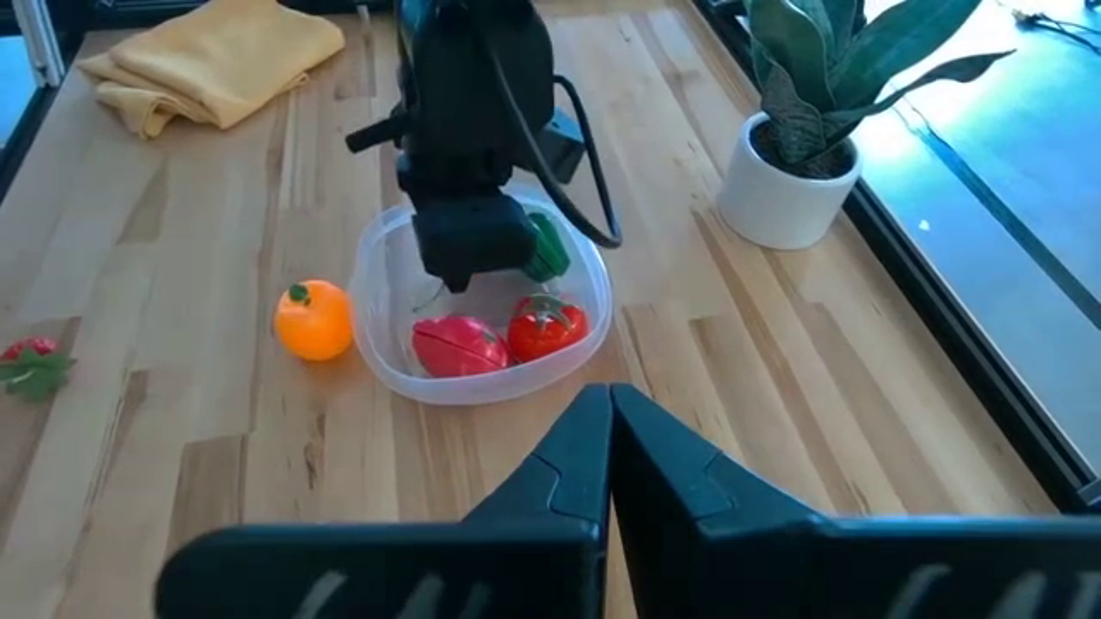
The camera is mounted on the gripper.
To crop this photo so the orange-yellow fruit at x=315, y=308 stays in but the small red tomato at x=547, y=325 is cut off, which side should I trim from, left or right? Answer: right
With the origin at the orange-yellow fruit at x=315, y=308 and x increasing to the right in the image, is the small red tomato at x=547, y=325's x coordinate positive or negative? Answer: positive
